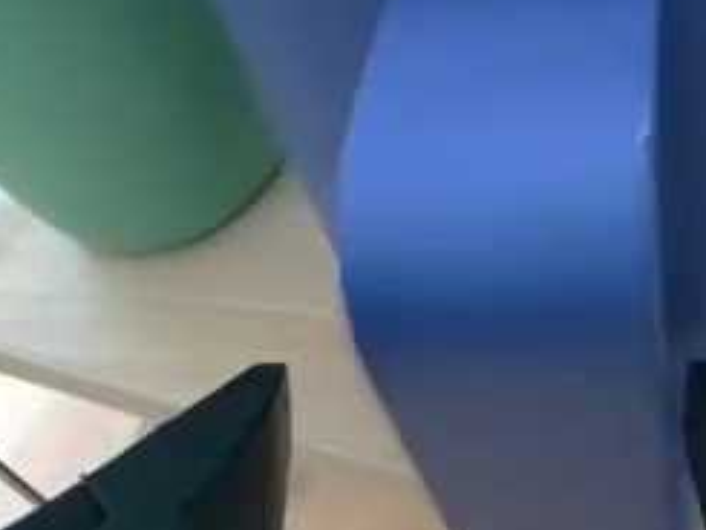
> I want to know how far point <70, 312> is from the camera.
It's about 20 cm away.
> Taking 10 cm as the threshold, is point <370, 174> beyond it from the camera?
no
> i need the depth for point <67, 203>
Approximately 19 cm.
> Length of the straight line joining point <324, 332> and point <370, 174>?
Approximately 11 cm.
